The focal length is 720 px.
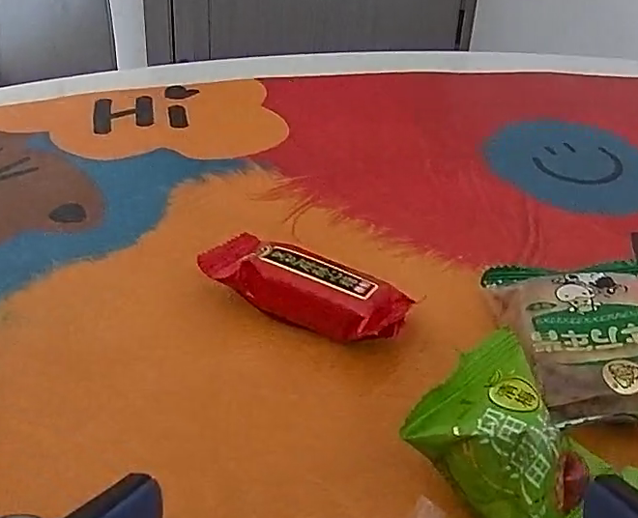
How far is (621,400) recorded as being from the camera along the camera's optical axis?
18.2 cm

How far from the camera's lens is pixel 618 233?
0.918 feet

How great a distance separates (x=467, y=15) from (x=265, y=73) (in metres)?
1.597

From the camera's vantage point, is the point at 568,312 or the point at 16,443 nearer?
the point at 16,443

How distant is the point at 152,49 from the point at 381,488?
170.9 cm

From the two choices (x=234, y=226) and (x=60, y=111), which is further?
(x=60, y=111)

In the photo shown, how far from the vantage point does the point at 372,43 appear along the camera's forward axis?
1836mm

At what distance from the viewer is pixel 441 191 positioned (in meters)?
0.296

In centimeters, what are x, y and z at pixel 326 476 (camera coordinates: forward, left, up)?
(18.5, -0.2, -5.7)

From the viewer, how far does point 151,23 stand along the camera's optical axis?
168.5cm

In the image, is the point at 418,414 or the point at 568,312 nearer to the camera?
the point at 418,414

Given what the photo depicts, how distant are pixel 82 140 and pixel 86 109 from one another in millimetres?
34

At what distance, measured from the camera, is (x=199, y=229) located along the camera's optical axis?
0.887ft

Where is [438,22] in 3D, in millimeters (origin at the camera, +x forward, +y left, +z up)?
(1828, -308, 632)

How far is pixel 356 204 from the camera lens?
0.940ft

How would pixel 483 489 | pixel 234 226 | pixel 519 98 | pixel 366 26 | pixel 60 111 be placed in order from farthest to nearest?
pixel 366 26 > pixel 519 98 > pixel 60 111 > pixel 234 226 > pixel 483 489

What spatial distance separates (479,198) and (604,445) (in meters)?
0.131

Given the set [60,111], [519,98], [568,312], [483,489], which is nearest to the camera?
[483,489]

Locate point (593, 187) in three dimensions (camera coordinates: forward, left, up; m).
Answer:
(0.307, -0.122, 0.034)

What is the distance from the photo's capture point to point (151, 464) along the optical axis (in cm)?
18.6

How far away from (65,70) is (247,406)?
656 mm

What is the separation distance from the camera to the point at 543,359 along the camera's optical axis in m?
0.195

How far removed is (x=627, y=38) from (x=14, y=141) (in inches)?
44.06
